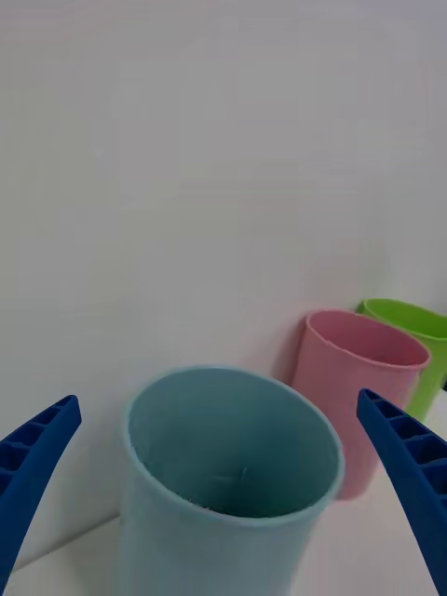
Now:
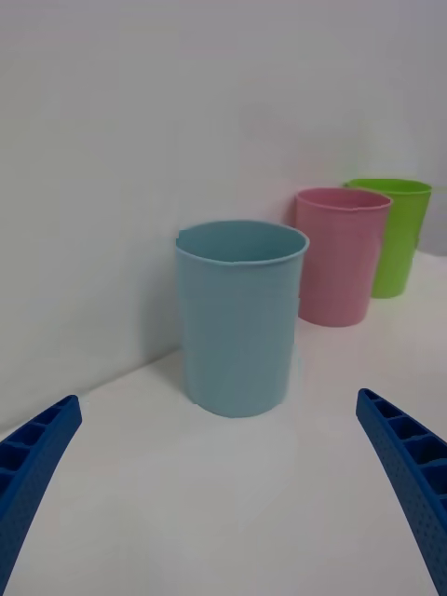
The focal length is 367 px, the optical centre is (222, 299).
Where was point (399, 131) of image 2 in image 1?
[423, 251]
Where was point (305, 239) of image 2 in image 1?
[338, 447]
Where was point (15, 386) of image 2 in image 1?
out of view
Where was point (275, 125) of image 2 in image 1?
[297, 233]
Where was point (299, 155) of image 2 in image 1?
[317, 270]
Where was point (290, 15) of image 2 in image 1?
[338, 108]
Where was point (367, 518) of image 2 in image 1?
out of view
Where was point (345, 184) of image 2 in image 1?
[359, 305]
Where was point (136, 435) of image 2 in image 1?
out of view
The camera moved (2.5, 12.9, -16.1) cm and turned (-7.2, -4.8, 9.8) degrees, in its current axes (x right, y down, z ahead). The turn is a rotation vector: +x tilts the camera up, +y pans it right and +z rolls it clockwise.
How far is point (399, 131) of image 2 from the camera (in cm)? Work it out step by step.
Match in image 1: (423, 251)
Lens distortion: small
Without the rotation = (423, 251) rotated by (7.2, 4.8, -9.8) degrees = (456, 160)
Disparity in x = 456 - 399 = 57 px
Pixels from centre = 456 - 222 = 234 px
Depth = (focal length * move right - pixels from centre * move ahead) / disparity = (367 * 2.5 - 234 * (-16.1)) / 57 = (917.5 - (-3767.4)) / 57 = 4684.9 / 57 = 82.2 cm
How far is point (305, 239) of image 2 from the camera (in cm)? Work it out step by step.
Match in image 1: (338, 447)
Lens distortion: small
Without the rotation = (338, 447) rotated by (7.2, 4.8, -9.8) degrees = (387, 376)
Disparity in y = 376 - 239 = 137 px
Pixels from centre = 376 - 299 = 77 px
Depth = (focal length * move down - pixels from centre * move ahead) / disparity = (367 * 12.9 - 77 * (-16.1)) / 137 = (4734.3 - (-1239.7)) / 137 = 5974 / 137 = 43.6 cm
